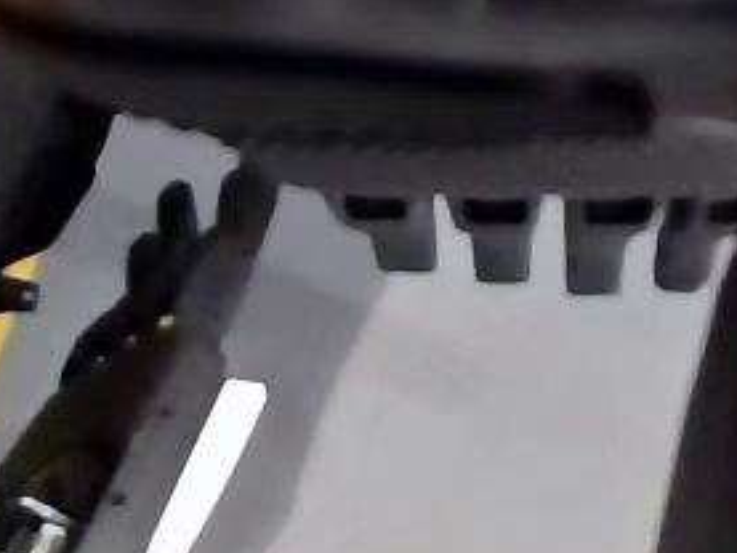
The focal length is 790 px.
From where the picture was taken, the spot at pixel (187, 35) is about 5.6 cm away.
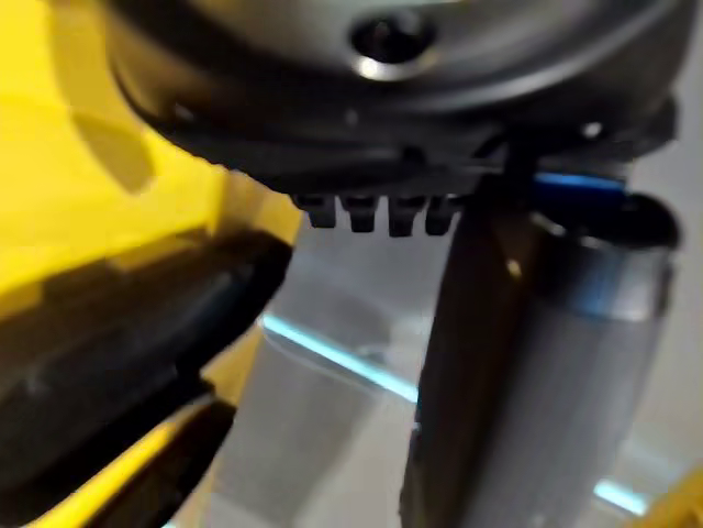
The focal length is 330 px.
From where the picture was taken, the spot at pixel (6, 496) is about 15.4 cm away.
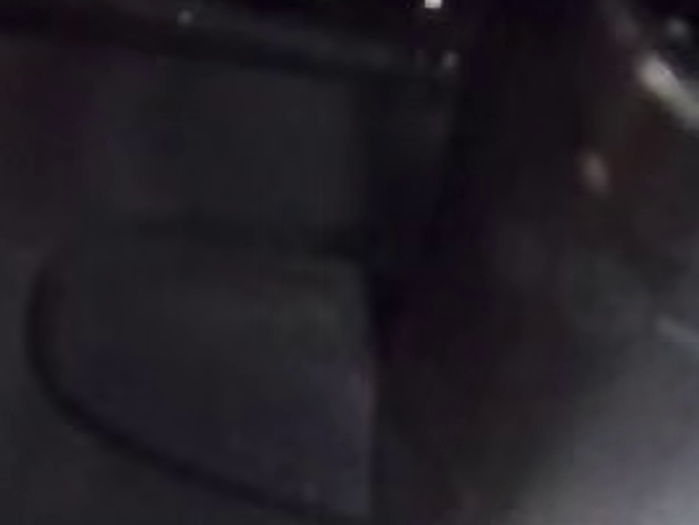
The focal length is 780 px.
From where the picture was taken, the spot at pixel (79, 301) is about 11.8 cm away.
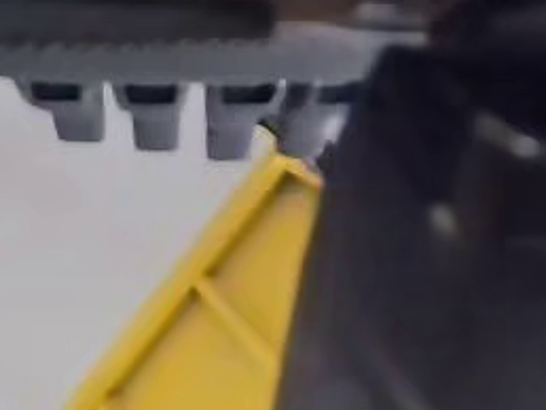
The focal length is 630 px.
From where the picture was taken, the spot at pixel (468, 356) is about 5.3 cm away.
